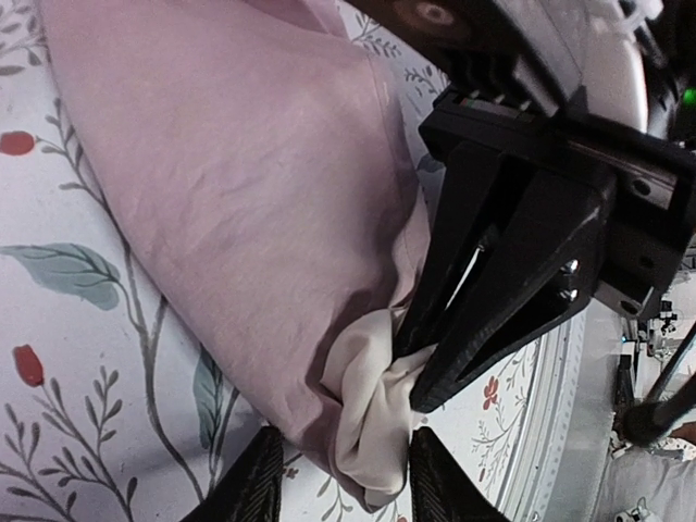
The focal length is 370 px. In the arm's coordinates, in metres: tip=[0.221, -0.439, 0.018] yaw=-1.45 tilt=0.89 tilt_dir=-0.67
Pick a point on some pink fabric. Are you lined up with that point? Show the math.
Pink fabric: at (240, 131)
Spot straight below the gripper: (346, 443)
Offset right in the picture ~ -0.028 m
Offset up in the picture ~ 0.085 m
Picture right, in the arm's axes = (cos(yaw), sin(yaw)) = (cos(-1.45), sin(-1.45)) = (0.121, -0.993)
Picture up, in the arm's axes = (-sin(yaw), cos(yaw)) = (0.993, 0.121)
Move = offset right * picture right + offset up * picture up = -0.028 * (0.121, -0.993) + 0.085 * (0.993, 0.121) = (0.081, 0.038) m
New position = tip + move = (0.221, -0.439) + (0.081, 0.038) = (0.302, -0.401) m
Length of the move = sqrt(0.081**2 + 0.038**2) = 0.089 m
Lined up (within 0.02 m)? 0.089 >= 0.02, so no
